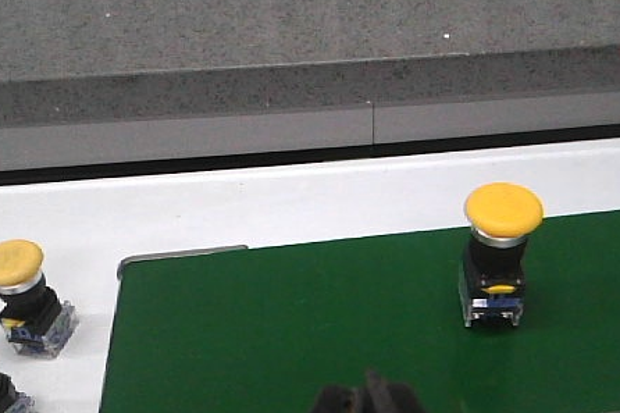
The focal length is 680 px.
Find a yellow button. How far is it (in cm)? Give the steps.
Location: (505, 210)
Opposite edges: (465, 209), (542, 209)
Apparent size = 542 - 465 = 77 px
Actual size ≈ 3.7 cm
Distance = focal length × actual size / apparent size = 680 × 3.7 / 77 = 32.7 cm
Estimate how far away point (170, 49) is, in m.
0.562
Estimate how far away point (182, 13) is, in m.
0.612
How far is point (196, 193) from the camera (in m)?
0.580
